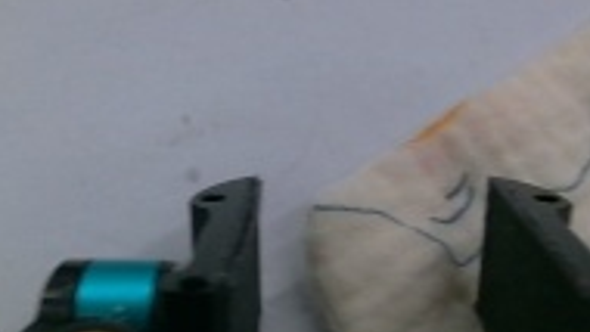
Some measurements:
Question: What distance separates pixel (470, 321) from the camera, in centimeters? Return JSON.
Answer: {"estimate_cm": 10.9}

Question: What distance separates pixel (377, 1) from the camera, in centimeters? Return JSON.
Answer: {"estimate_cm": 14.5}

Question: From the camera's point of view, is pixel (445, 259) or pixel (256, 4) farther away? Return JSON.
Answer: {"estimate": "pixel (256, 4)"}

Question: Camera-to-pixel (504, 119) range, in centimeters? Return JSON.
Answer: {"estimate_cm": 12.9}

